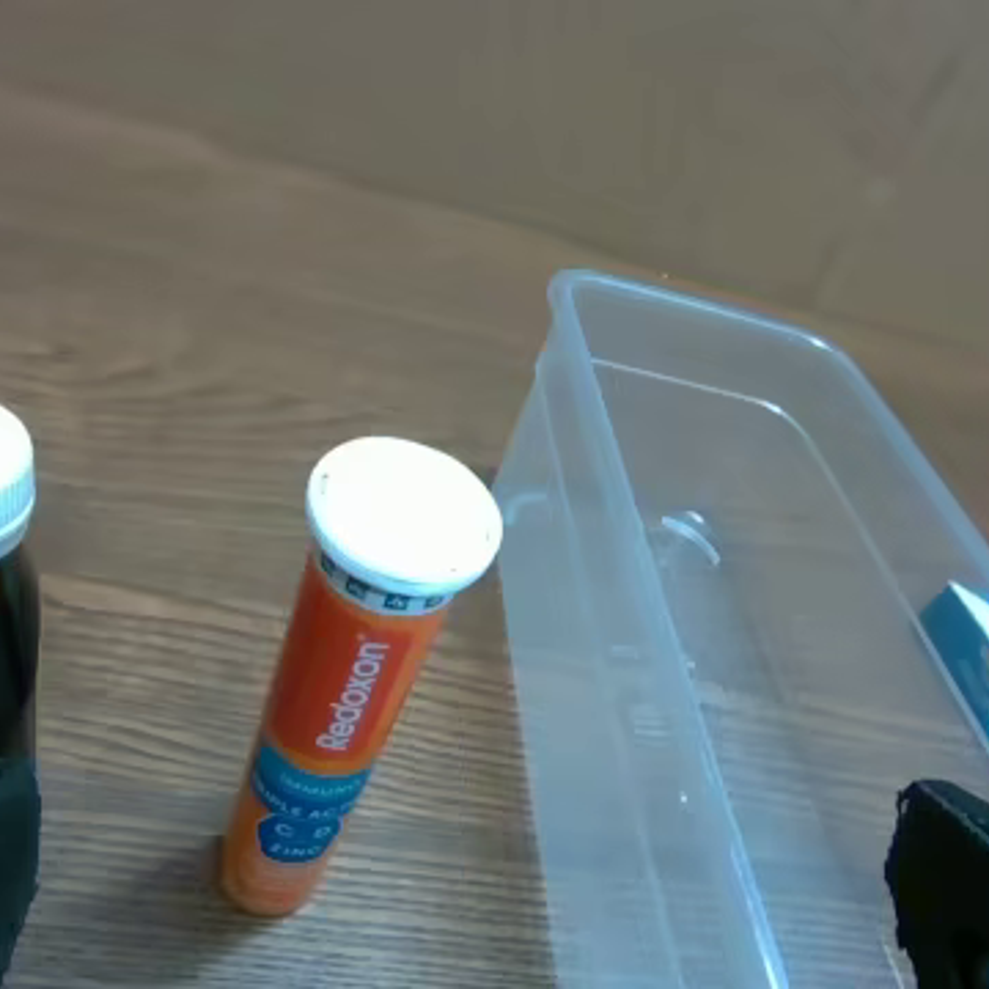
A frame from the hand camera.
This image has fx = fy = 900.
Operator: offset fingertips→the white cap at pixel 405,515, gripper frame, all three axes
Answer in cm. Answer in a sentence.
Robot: The fingertips need to go 0.9 cm left, 0.4 cm up and 6.2 cm forward.
